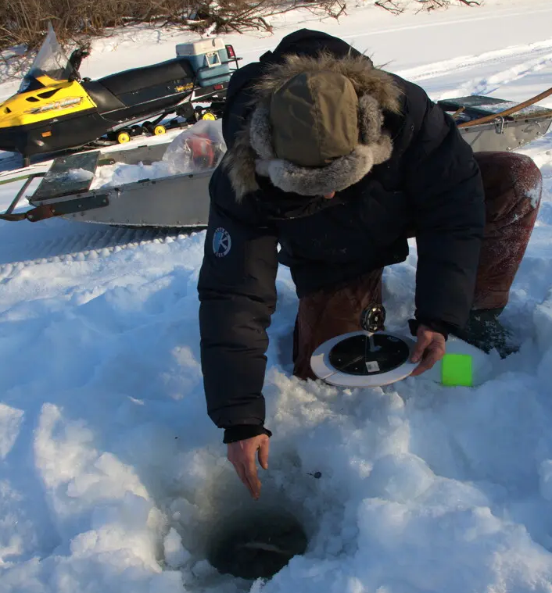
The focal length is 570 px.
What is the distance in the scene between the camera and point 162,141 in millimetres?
6349

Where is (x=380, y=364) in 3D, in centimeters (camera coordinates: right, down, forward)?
(33, 21, 178)

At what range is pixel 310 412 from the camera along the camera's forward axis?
6.18 feet

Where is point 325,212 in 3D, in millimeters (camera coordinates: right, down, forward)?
(155, -261, 1770)

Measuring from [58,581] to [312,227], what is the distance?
119cm

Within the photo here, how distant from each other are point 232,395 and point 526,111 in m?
3.38

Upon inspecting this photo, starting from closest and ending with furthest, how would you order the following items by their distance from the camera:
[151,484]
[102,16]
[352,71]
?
[352,71] < [151,484] < [102,16]

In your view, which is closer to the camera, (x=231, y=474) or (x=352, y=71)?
(x=352, y=71)

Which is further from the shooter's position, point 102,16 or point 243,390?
point 102,16

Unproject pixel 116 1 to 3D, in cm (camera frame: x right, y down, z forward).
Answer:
(-330, -613, 1172)

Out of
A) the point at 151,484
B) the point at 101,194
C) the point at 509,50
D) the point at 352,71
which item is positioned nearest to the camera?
the point at 352,71

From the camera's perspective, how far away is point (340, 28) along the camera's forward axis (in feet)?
39.9

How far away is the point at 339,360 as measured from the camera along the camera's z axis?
185 cm

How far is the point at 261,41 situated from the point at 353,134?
11.2 metres

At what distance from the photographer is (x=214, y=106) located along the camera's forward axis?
6.93m

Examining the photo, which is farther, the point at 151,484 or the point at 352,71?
the point at 151,484

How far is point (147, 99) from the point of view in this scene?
21.5ft

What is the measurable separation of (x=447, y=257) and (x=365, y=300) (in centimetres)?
46

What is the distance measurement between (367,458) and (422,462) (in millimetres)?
166

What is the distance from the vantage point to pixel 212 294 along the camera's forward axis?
5.40 ft

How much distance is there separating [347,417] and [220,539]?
0.53m

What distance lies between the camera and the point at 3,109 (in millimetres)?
5877

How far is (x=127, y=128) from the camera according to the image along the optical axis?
22.0 feet
